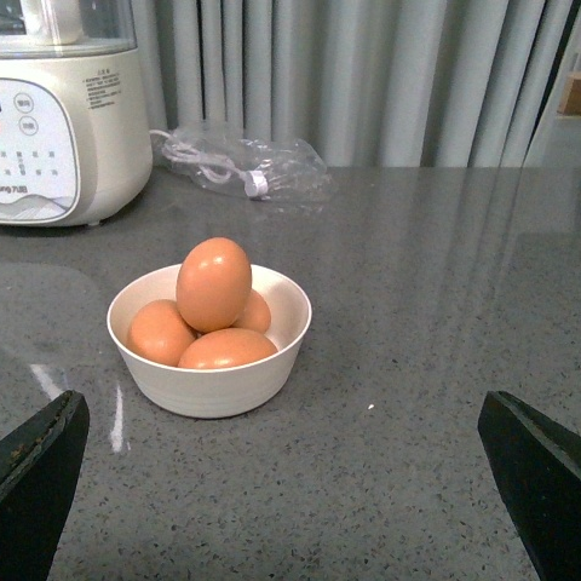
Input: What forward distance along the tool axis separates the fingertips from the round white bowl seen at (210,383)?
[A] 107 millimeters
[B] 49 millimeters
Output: [A] 107 millimeters
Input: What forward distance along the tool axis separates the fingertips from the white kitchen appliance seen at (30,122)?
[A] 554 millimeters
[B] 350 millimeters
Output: [B] 350 millimeters
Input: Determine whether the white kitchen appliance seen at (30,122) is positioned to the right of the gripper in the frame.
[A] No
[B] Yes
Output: [A] No
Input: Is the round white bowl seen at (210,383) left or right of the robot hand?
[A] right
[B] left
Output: [B] left
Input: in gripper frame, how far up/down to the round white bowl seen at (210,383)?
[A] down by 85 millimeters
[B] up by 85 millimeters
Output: [A] down by 85 millimeters
